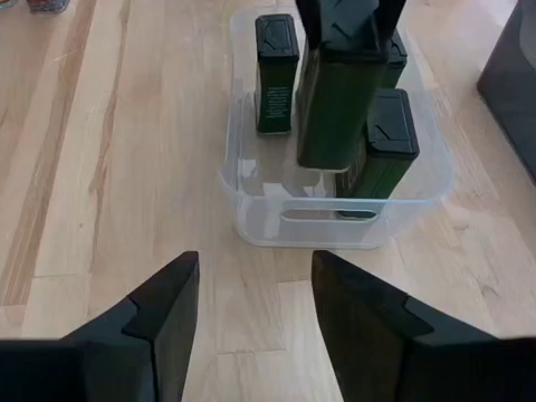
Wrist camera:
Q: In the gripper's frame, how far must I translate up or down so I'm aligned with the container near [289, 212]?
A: down 3.7 cm
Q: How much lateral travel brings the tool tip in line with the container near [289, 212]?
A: right 3.6 cm
